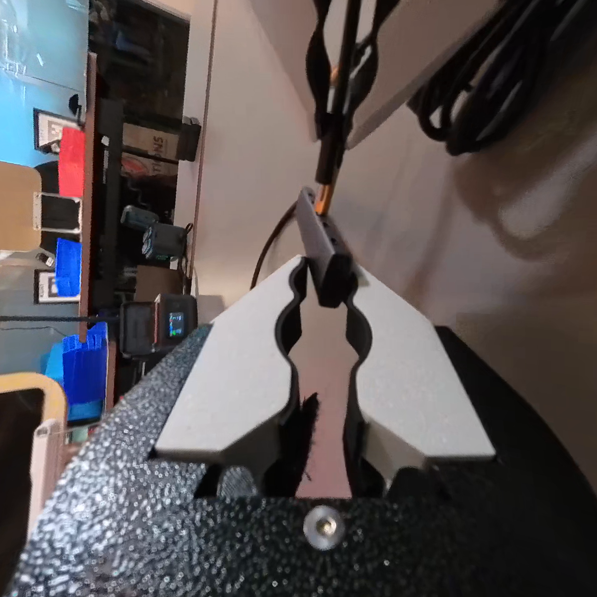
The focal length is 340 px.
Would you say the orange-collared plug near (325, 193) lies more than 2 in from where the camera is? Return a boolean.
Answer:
true
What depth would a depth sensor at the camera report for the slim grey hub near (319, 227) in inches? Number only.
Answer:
5.1
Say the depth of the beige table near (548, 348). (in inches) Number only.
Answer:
4.2
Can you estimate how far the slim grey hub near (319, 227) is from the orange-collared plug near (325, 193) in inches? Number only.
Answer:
0.5
